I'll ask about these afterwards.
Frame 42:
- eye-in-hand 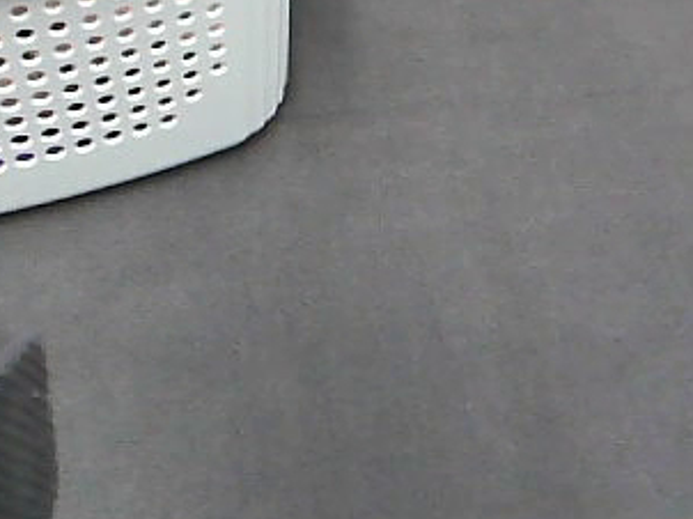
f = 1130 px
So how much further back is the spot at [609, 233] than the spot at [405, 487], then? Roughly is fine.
2 inches
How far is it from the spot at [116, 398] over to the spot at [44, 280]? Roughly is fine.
2 inches
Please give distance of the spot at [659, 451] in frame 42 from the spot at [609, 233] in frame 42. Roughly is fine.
4 inches
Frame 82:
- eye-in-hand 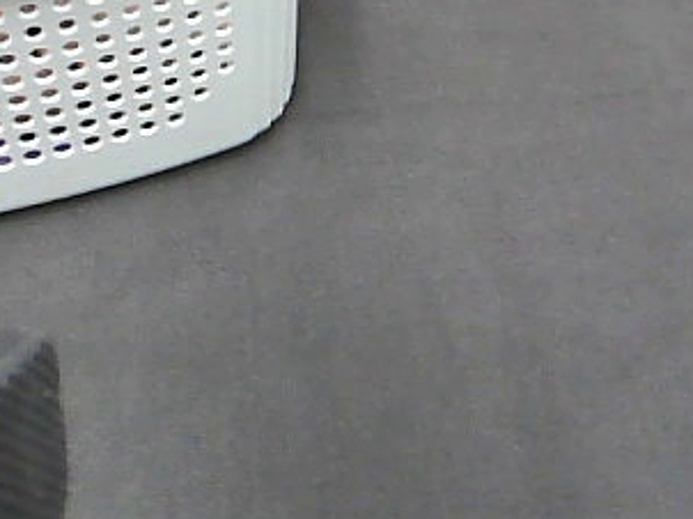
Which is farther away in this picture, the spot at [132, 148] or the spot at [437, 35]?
The spot at [437, 35]
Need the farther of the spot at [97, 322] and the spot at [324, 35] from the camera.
The spot at [324, 35]
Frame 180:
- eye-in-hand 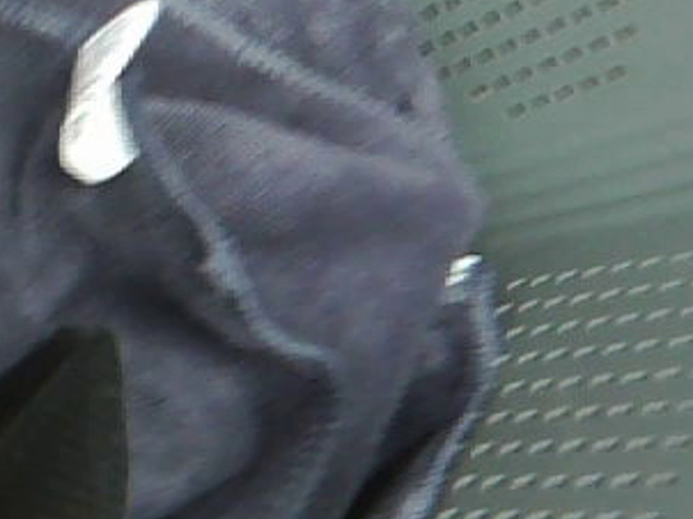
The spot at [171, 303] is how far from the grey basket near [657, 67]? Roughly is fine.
7 inches
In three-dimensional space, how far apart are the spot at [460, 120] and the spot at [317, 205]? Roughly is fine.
5 inches
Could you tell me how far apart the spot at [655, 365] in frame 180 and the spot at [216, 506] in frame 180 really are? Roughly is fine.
4 inches
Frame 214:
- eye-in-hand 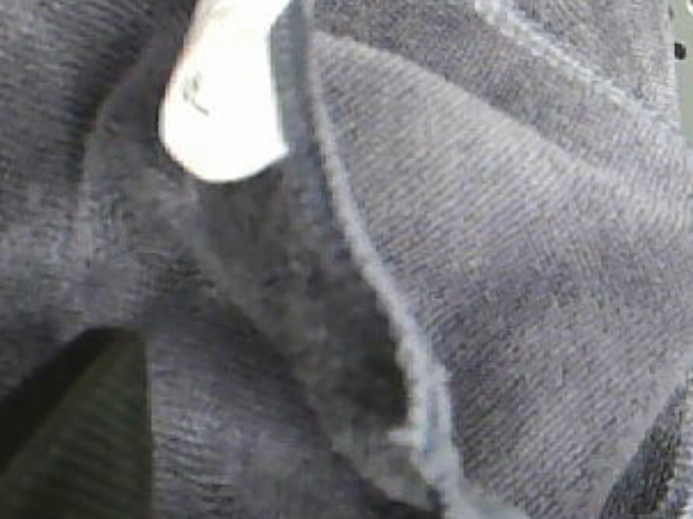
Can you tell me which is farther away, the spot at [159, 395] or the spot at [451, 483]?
The spot at [159, 395]
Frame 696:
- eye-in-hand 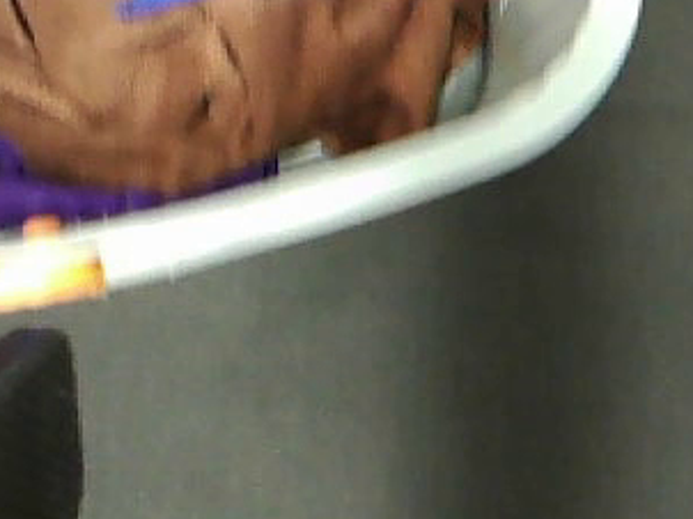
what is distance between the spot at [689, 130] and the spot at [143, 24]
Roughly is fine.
8 inches
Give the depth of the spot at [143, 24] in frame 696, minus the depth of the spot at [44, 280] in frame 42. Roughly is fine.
-3 inches
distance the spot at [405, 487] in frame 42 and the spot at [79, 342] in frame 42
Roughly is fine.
5 inches
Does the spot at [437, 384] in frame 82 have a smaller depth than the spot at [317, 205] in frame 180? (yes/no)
No
